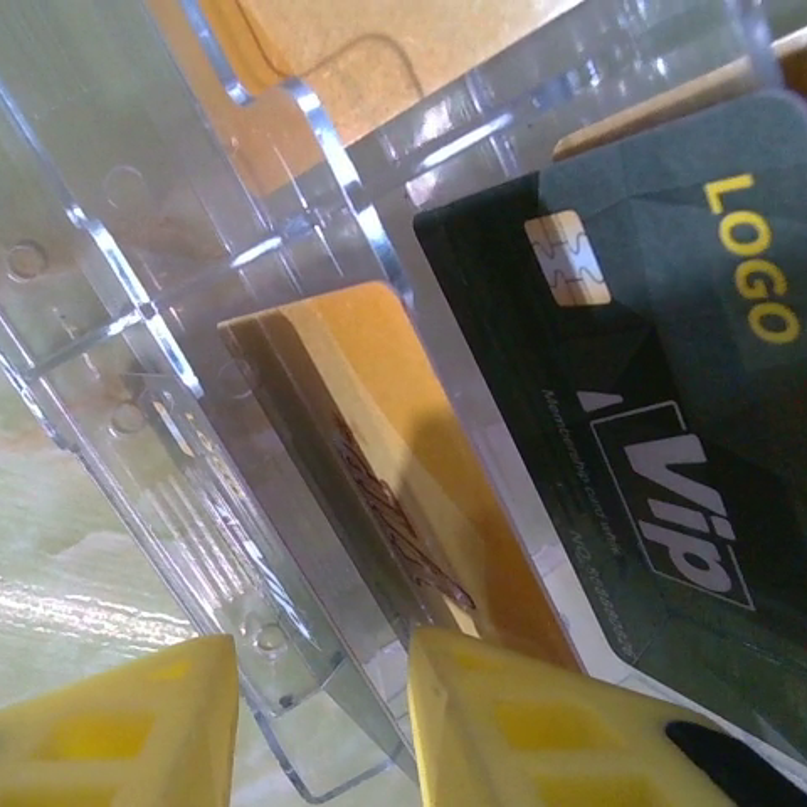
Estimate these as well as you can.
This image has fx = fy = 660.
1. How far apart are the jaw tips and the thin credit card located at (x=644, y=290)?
roughly 0.064 metres
